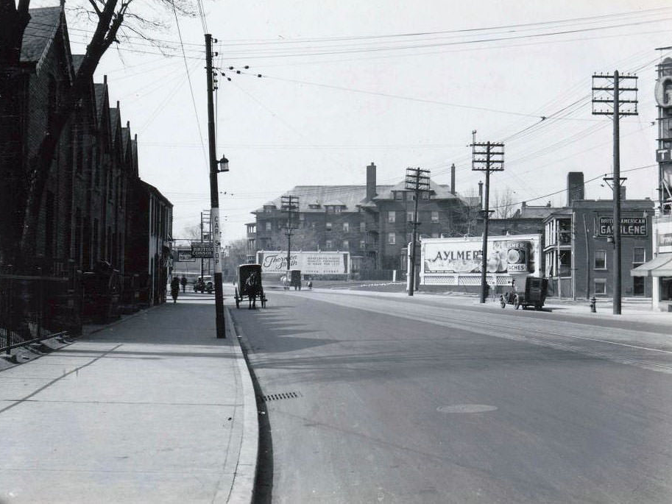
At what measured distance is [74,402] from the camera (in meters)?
8.57

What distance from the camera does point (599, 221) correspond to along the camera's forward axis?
136 feet

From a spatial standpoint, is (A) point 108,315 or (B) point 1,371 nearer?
(B) point 1,371

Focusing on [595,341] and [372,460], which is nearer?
[372,460]

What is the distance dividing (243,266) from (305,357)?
27411mm

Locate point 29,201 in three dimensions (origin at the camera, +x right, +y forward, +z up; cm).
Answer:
(-701, 1672, 114)

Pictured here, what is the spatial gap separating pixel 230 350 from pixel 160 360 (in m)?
2.50

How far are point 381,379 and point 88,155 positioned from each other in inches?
832

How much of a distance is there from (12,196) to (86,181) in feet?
39.0

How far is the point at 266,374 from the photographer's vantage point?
12.7m

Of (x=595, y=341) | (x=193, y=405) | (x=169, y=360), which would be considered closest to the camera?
(x=193, y=405)

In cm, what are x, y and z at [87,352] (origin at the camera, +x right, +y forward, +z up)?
(-484, 1425, -196)

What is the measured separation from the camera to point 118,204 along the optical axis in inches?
1421

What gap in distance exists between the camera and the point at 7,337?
1216cm

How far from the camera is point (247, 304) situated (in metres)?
46.3

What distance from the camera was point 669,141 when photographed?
133ft

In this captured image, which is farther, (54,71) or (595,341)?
(54,71)

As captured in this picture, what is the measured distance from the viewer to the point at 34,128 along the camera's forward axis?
68.7 ft

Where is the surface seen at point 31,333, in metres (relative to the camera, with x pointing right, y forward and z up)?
(-5.92, 14.21, -1.59)

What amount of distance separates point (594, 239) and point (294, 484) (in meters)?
67.9

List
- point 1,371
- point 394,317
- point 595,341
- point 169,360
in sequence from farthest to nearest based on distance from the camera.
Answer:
1. point 394,317
2. point 595,341
3. point 169,360
4. point 1,371

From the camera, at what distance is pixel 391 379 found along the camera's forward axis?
1148 cm

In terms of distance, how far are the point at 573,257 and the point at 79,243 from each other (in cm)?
5332
